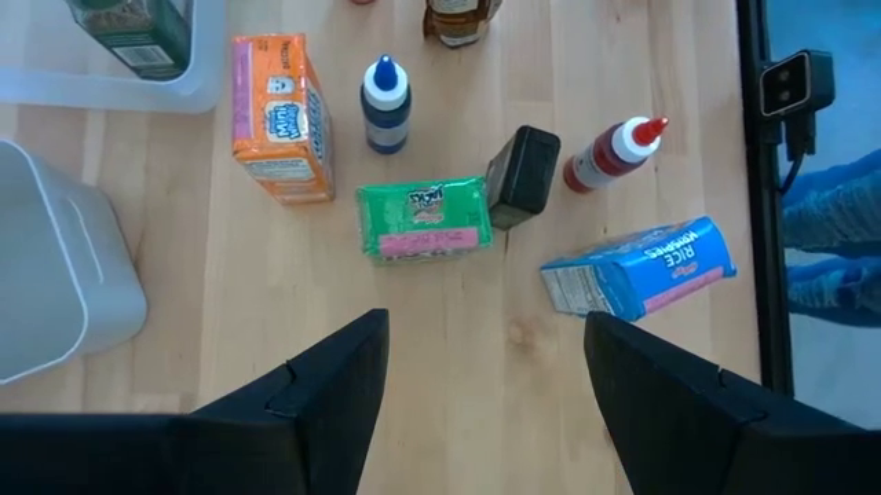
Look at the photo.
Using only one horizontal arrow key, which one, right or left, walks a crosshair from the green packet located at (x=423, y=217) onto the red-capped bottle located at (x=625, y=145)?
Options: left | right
right
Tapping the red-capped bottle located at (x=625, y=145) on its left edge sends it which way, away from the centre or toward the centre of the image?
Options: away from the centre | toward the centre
away from the centre
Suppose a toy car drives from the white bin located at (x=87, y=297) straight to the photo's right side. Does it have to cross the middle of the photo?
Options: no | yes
yes
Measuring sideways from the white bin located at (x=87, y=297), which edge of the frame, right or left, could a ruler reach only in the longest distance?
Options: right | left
right
